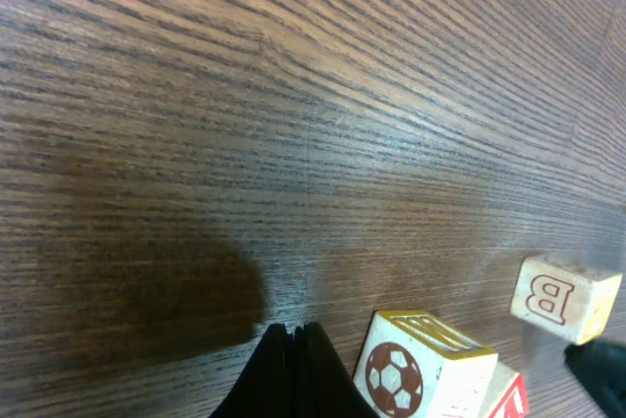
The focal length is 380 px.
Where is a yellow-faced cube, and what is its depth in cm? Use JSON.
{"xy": [424, 369], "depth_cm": 10.6}
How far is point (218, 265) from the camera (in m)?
0.089
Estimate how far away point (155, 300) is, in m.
0.083
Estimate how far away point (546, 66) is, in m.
0.147
